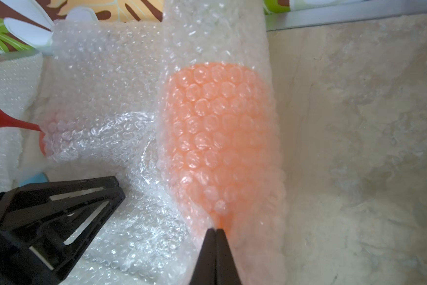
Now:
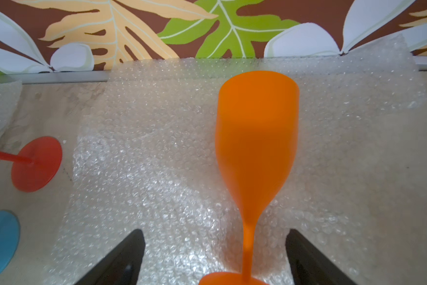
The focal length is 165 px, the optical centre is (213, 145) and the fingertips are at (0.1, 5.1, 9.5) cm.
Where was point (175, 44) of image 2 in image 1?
out of view
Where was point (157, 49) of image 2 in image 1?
[157, 4]
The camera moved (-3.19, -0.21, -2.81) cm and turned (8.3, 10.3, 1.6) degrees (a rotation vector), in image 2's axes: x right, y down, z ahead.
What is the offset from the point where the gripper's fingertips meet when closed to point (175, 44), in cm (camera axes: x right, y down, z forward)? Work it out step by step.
Same point in image 1: out of view, so can't triangulate
Depth by eye ≈ 24.7 cm
Right of the camera ≈ -5.7 cm
Down from the camera ≈ -14.1 cm
From the fingertips = (right, down, depth) - fingertips = (-5.7, -14.1, 24.7) - (0.1, 5.1, 9.5) = (-5.8, -19.2, 15.2) cm
Between the fingers? no
